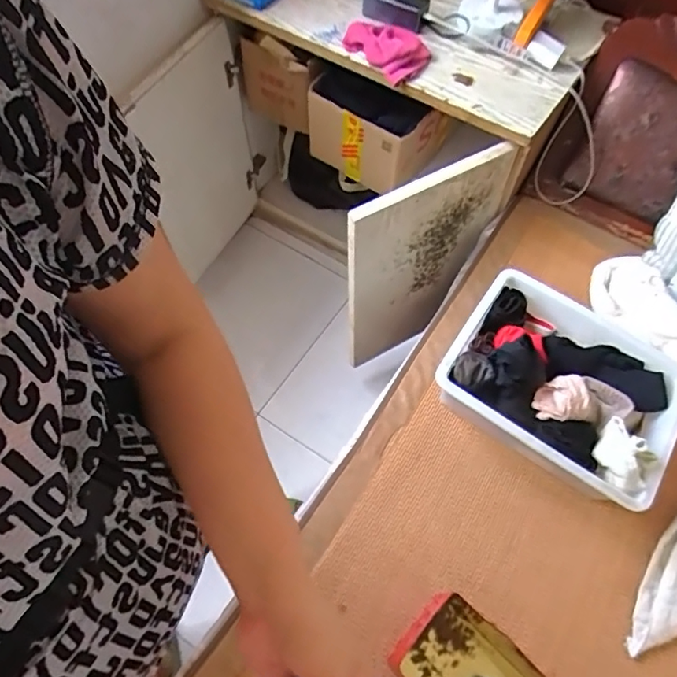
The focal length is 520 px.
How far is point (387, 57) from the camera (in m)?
1.002
